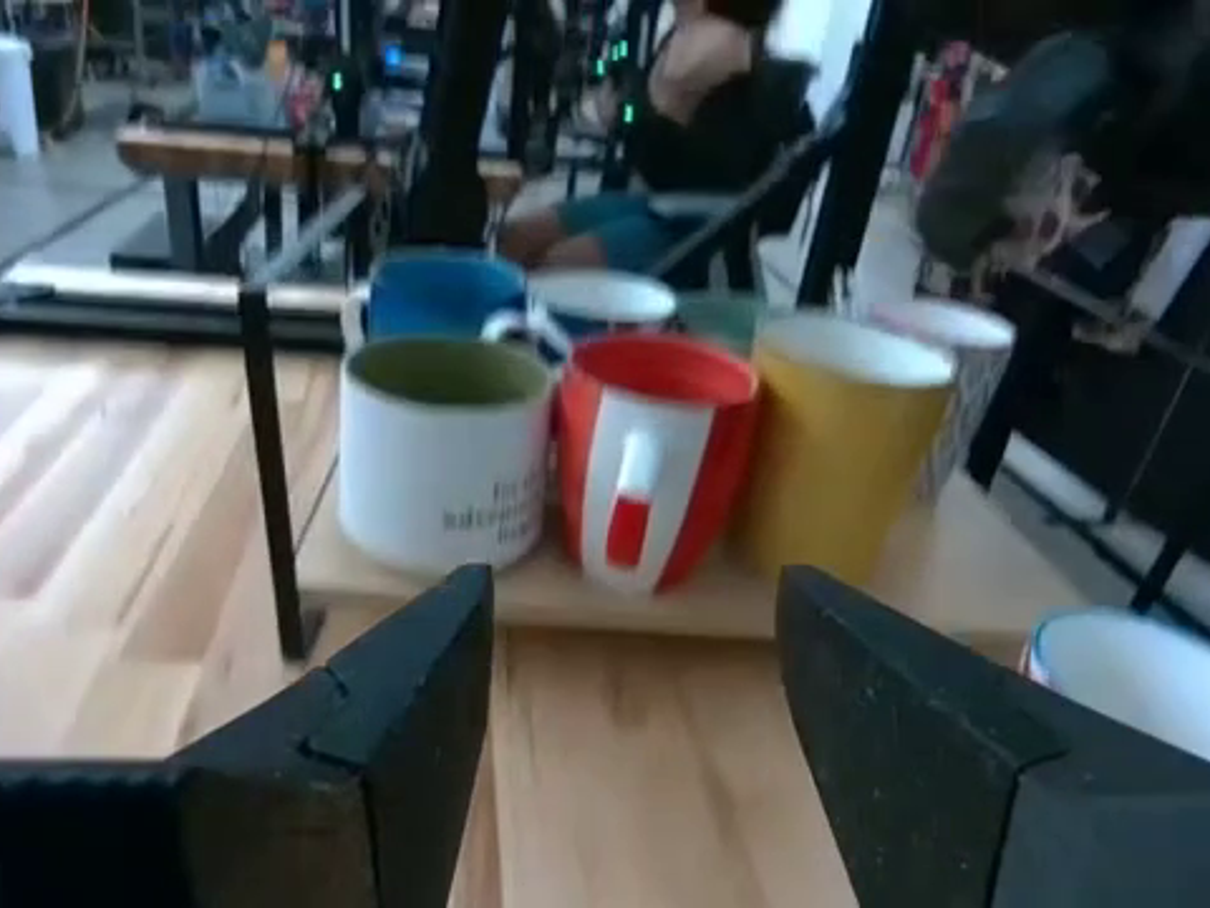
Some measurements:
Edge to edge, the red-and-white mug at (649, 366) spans 84mm.
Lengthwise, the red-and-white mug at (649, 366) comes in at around 122mm.
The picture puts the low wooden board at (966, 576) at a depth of 439mm.
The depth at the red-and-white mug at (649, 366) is 397mm.
